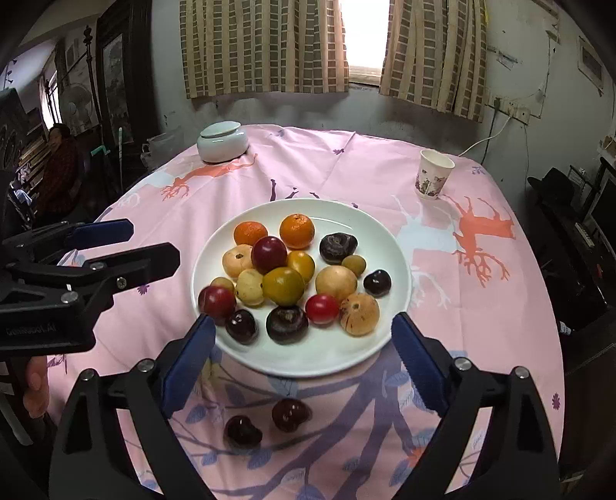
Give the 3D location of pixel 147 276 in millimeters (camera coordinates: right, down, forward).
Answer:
(-75, 12, 95)

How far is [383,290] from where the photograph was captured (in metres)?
0.253

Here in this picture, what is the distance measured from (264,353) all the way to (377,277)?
5.80 inches

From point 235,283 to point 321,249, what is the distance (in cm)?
11.5

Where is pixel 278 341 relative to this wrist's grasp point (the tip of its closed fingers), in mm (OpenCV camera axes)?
(-28, 56, 101)

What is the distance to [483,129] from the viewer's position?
76.9 centimetres

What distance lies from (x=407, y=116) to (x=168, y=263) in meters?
1.163

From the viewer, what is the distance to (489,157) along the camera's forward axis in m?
0.831

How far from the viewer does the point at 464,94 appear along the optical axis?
62.8 centimetres

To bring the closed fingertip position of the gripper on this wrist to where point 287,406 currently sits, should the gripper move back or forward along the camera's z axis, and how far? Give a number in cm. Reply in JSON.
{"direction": "forward", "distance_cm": 4.1}

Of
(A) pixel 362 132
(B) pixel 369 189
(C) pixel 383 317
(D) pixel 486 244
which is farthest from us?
(A) pixel 362 132

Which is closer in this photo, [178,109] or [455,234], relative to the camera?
[455,234]

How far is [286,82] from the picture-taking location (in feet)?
2.693

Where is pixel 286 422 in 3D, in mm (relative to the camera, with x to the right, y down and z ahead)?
(-16, 146, 163)

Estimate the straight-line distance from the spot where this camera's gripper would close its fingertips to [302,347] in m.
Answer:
0.114

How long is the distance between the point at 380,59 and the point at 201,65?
928 mm

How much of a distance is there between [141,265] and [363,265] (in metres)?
0.234

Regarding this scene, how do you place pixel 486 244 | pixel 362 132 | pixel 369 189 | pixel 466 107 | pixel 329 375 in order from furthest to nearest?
pixel 362 132
pixel 466 107
pixel 369 189
pixel 486 244
pixel 329 375

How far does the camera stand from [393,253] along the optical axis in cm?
28.4

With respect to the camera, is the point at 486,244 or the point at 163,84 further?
the point at 163,84

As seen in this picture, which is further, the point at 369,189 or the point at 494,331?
the point at 369,189

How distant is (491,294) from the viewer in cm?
25.2

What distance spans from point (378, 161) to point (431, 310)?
15.48 inches

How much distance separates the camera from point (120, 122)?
1109 millimetres

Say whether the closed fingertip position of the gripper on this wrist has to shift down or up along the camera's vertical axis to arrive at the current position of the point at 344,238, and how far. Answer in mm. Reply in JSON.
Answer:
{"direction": "up", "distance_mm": 53}

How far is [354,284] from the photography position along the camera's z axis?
0.814ft

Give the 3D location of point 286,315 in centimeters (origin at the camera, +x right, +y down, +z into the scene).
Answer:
(-1.9, 6.3, 22.8)
